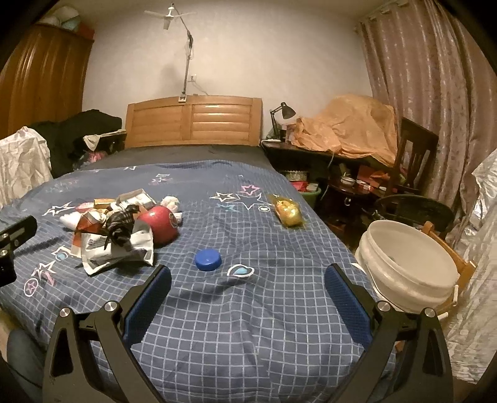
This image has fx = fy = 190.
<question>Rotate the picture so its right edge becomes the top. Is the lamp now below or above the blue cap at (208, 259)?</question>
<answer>above</answer>
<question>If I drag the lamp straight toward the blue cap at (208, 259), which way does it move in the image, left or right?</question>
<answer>left</answer>
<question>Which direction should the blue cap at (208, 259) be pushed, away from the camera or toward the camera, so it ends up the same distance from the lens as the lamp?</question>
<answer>away from the camera</answer>
